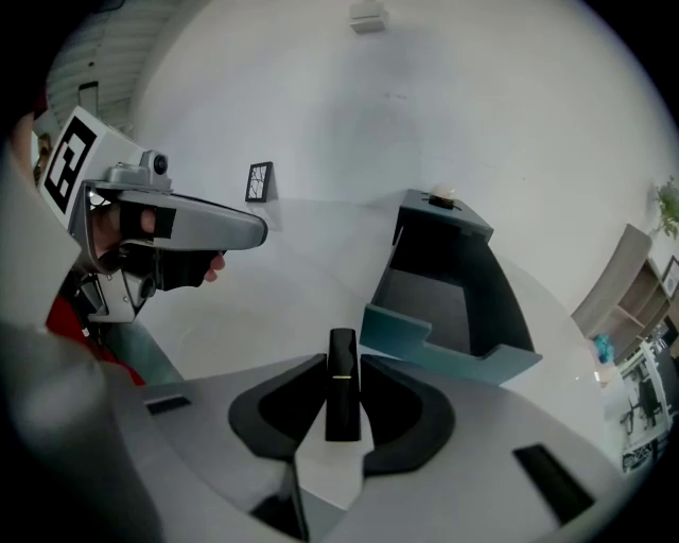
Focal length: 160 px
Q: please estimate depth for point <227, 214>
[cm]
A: 9.1 centimetres
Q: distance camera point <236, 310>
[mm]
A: 151 millimetres
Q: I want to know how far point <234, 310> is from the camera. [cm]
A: 15.1 centimetres
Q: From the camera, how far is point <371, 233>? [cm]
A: 29.8 centimetres
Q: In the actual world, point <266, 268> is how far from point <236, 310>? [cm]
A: 7.4 centimetres
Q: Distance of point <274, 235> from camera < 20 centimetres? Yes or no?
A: No
